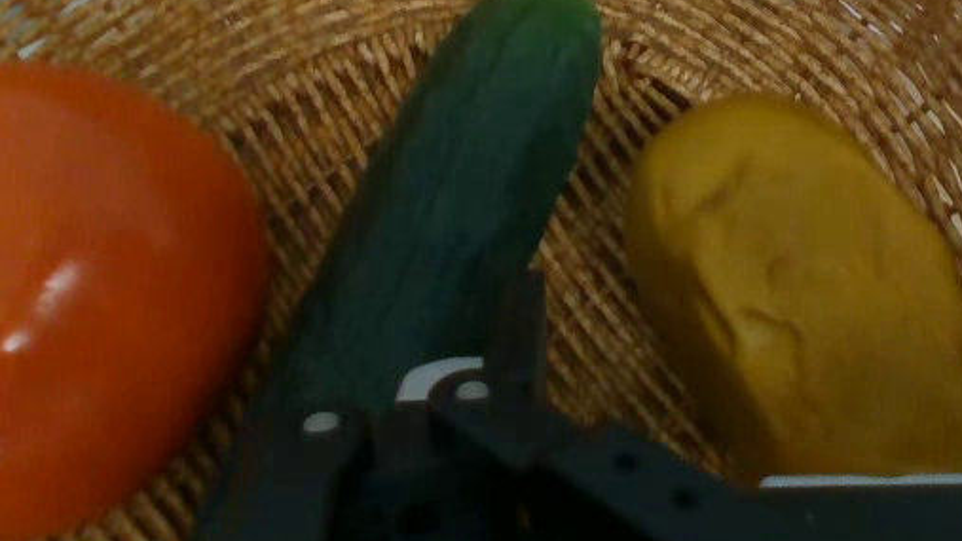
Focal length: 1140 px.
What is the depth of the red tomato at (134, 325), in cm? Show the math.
Physical span: about 7.4 cm
Opposite edges: (134, 90), (134, 490)
Span in pixels = 490 - 90 = 400 px
Distance = focal length * physical span / span in pixels = 1140 * 7.4 / 400 = 21.1 cm
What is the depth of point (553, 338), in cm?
25.6
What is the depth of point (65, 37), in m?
0.248
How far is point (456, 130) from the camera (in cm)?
23.0
